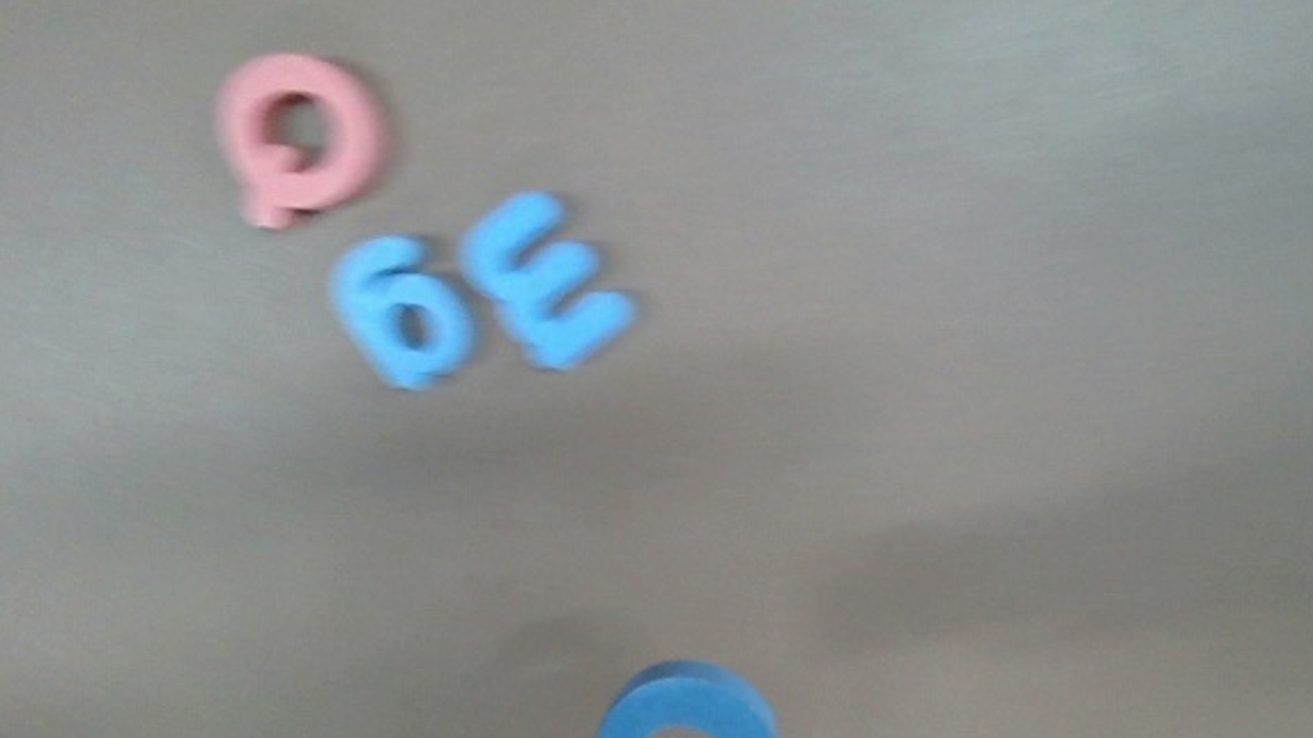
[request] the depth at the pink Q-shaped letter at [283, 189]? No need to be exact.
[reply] Roughly 20 cm.
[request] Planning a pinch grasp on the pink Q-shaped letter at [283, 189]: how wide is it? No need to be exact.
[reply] My estimate is 4 cm.
